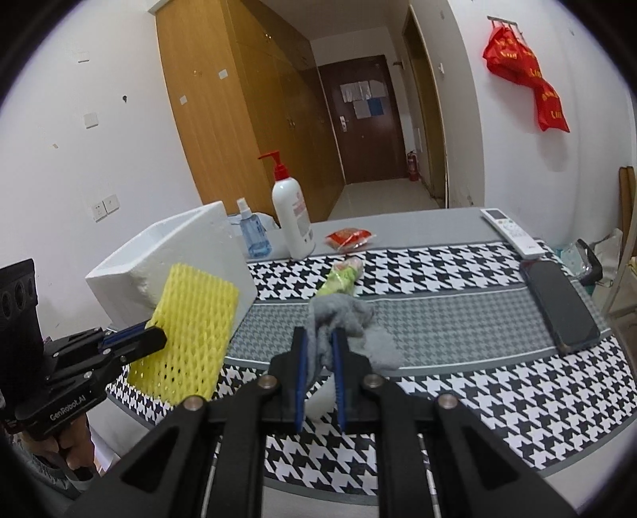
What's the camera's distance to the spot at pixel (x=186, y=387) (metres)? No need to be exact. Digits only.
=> 0.15
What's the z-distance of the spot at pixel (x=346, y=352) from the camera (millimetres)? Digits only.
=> 99
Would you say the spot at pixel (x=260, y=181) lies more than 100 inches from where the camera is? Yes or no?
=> no
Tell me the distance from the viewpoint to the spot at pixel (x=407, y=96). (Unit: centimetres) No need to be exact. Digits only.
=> 259
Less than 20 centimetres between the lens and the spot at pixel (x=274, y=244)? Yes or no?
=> no
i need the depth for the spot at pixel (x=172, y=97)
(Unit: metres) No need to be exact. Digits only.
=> 1.16
